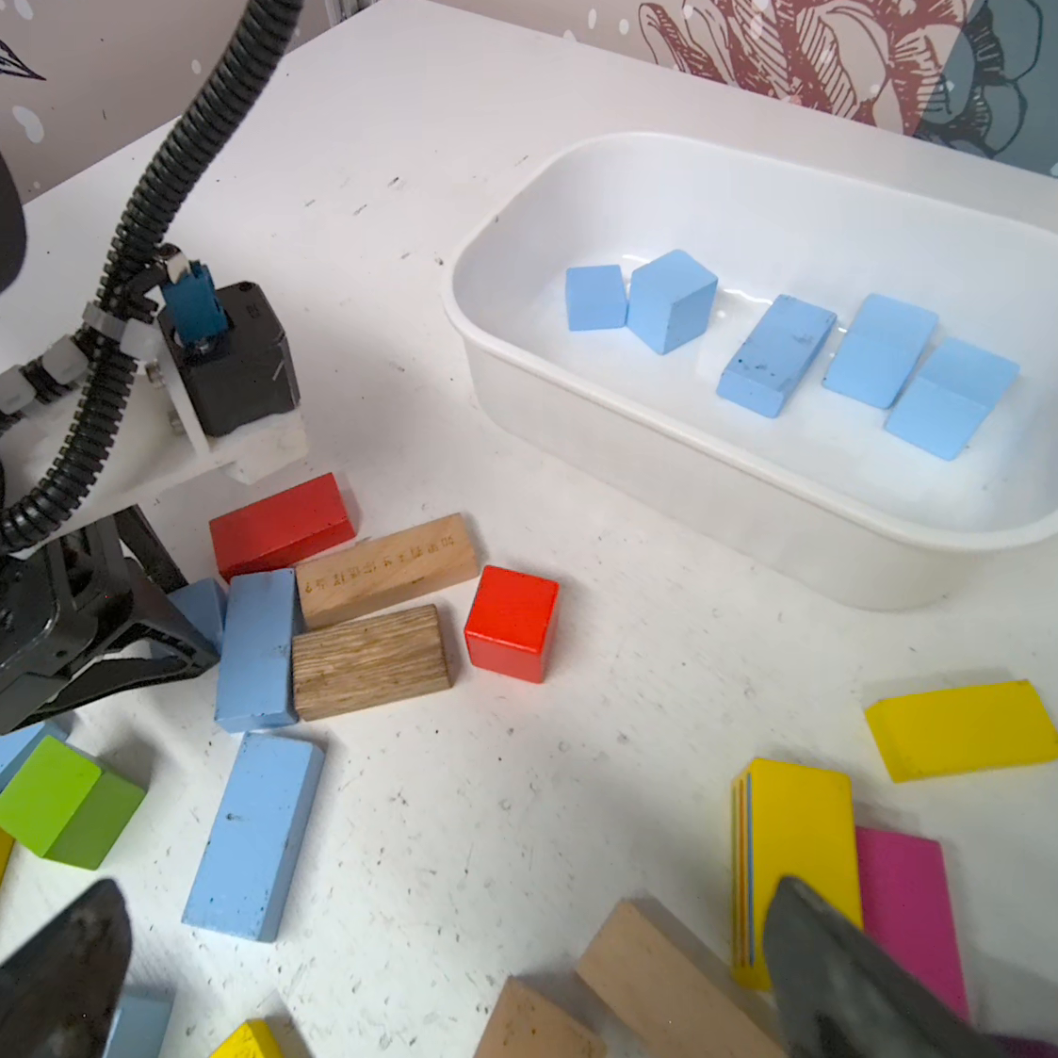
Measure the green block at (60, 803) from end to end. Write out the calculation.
Physical size ≈ 4.0 cm
Opposite edges: (16, 774), (116, 839)
Size in the image = sqrt((116 - 16)^2 + (839 - 774)^2) = 119 px
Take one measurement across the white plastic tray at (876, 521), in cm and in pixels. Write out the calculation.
Physical size ≈ 16.7 cm
Opposite edges: (722, 540), (847, 178)
Size in the image = sqrt((847 - 722)^2 + (540 - 178)^2) = 383 px
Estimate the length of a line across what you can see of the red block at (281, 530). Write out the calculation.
Physical size ≈ 6.1 cm
Opposite edges: (215, 556), (344, 506)
Size in the image = sqrt((344 - 215)^2 + (556 - 506)^2) = 138 px
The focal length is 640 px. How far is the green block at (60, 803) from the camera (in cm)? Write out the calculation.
Depth = focal length * physical size / size in the image = 640 * 4.0 / 119 = 21.5 cm
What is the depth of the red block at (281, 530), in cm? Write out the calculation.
Depth = focal length * physical size / size in the image = 640 * 6.1 / 138 = 28.3 cm
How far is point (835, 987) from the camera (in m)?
0.079
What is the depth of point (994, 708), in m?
0.212
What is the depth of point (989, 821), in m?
0.206
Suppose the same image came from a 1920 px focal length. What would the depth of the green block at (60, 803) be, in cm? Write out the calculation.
Depth = focal length * physical size / size in the image = 1920 * 4.0 / 119 = 64.5 cm
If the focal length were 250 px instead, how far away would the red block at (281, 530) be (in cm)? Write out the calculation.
Depth = focal length * physical size / size in the image = 250 * 6.1 / 138 = 11.1 cm
